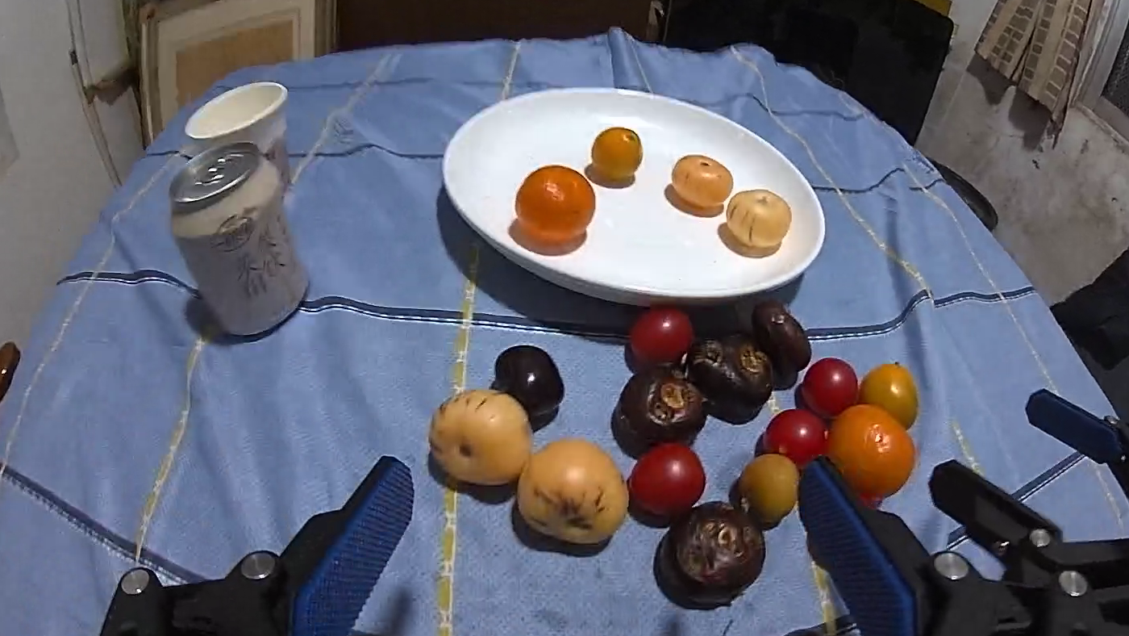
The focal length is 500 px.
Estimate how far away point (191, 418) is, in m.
0.182
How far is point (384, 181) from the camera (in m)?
0.323
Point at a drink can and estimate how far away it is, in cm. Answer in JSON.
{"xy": [241, 240], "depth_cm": 18.3}
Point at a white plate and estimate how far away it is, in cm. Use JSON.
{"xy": [806, 248], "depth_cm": 29.2}
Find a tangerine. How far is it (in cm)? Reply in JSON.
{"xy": [556, 204], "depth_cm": 26.3}
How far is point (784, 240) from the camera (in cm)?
32.0
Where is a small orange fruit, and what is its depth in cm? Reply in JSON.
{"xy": [616, 153], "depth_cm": 32.3}
